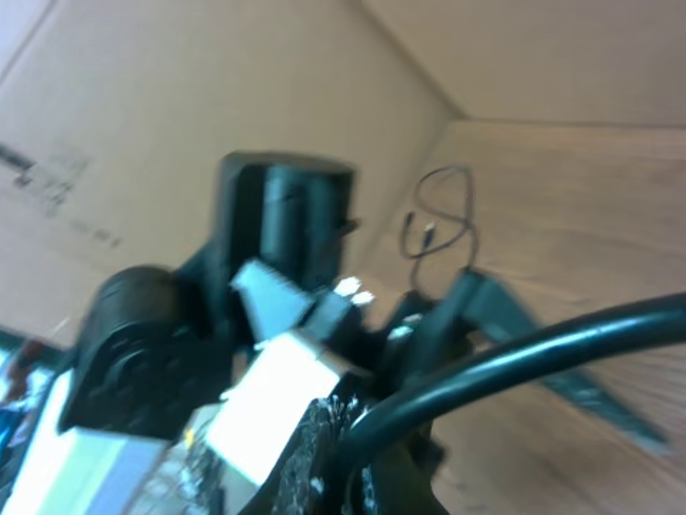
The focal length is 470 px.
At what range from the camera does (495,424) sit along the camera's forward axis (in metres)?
0.594

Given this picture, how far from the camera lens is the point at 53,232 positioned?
0.731m

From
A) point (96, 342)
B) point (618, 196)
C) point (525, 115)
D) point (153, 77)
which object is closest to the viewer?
point (96, 342)

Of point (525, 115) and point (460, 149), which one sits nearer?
point (525, 115)

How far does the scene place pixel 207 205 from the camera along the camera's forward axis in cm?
82.7

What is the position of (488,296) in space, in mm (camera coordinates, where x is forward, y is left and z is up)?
(174, -55, -15)

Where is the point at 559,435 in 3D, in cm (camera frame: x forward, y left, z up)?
(52.7, -25.1, -20.6)

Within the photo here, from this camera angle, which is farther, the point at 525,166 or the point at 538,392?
the point at 525,166

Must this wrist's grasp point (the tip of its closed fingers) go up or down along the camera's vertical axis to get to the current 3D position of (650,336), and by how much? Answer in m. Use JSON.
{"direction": "up", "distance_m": 0.023}

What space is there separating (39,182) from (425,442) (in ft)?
2.387

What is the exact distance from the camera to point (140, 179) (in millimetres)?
769

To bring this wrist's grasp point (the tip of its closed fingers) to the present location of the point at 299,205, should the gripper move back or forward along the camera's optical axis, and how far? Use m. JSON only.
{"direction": "forward", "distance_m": 0.123}

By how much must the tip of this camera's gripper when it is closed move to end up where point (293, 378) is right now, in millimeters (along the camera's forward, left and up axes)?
(37, 17, 0)

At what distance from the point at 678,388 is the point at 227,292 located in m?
0.477

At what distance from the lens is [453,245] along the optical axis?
2.647ft

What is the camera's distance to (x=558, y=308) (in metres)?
0.600

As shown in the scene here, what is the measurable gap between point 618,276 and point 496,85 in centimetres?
38.3

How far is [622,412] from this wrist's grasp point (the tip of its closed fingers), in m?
0.109

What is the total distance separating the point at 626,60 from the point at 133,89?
0.695m

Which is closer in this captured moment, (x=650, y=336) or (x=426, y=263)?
(x=650, y=336)

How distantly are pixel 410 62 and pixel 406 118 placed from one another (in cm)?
11.0

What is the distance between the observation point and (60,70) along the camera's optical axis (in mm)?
681

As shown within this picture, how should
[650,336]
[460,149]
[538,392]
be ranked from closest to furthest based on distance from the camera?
1. [650,336]
2. [538,392]
3. [460,149]

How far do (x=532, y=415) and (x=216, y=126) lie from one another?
0.661 meters

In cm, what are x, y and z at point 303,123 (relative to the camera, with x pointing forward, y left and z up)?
(87.1, 7.3, 25.1)

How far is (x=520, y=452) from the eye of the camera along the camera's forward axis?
1.809 ft

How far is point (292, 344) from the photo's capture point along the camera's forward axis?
0.136 meters
